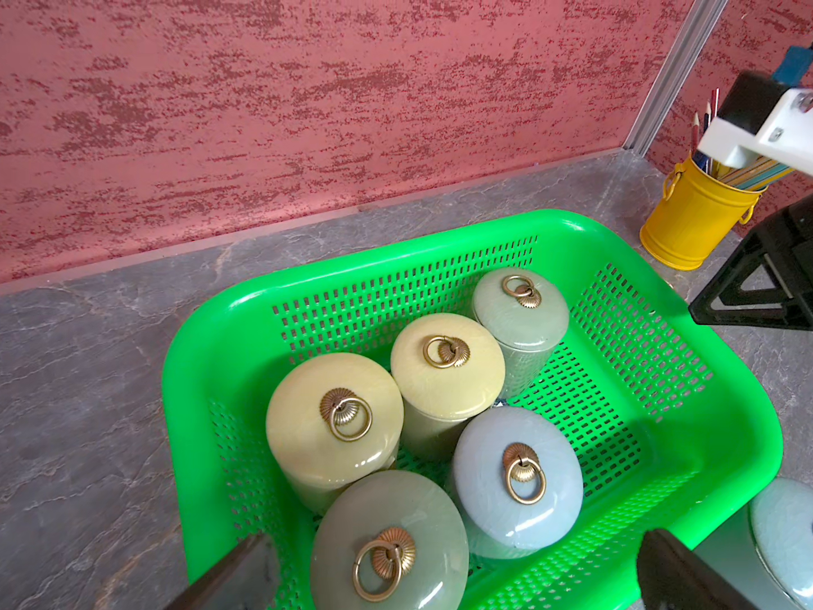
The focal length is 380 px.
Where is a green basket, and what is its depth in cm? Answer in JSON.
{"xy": [740, 420], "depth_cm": 28.1}
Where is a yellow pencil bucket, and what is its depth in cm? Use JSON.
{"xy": [692, 223], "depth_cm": 47.2}
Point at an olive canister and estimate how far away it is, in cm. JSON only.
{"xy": [388, 566], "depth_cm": 18.3}
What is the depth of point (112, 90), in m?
0.31
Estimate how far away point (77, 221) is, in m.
0.36
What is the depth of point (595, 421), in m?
0.36
